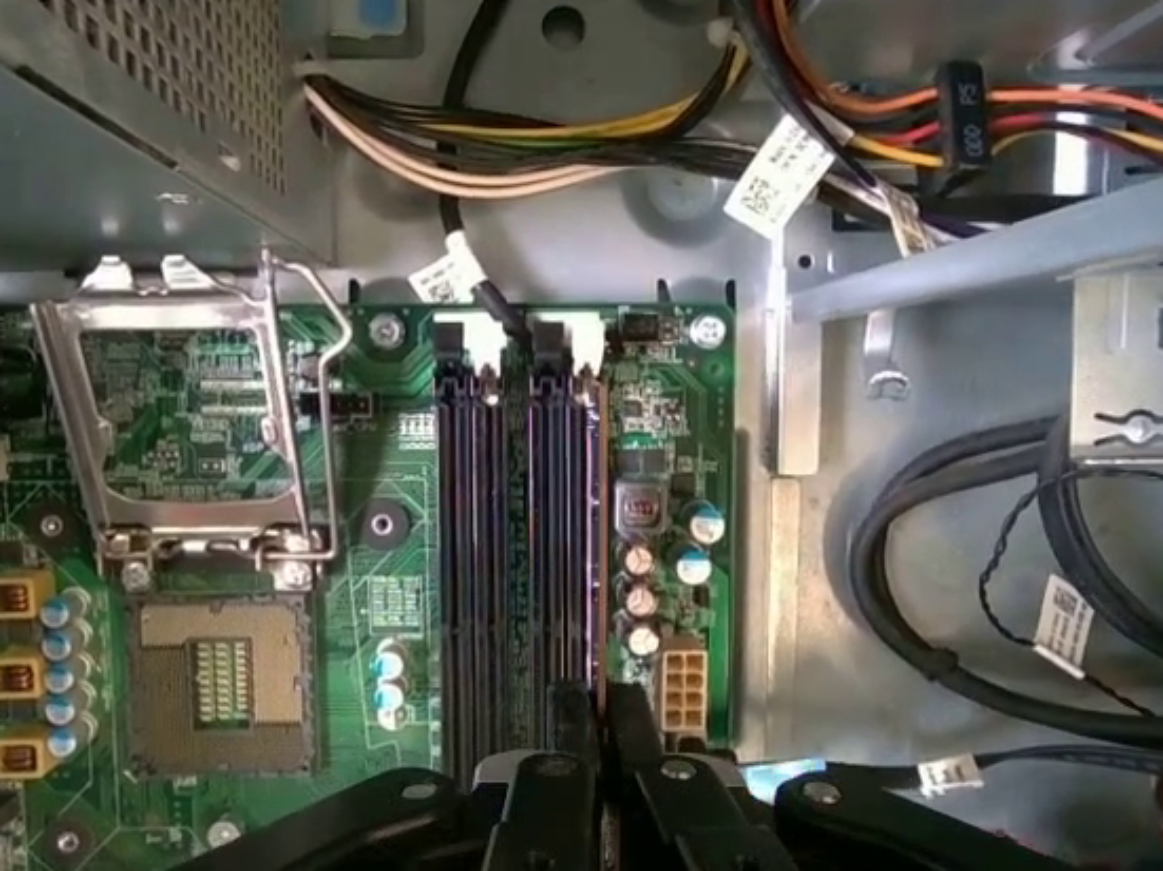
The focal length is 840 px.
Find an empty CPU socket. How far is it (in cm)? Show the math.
Position in the image: (226, 682)
Edges: (131, 688), (308, 684)
Span in pixels = sqrt((308 - 131)^2 + (688 - 684)^2) = 177 px
Real span ≈ 4.0 cm
Depth = focal length * real span / span in pixels = 840 * 4.0 / 177 = 19.0 cm
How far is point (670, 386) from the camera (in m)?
0.189
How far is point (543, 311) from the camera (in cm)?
18.7
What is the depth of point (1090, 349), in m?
0.148
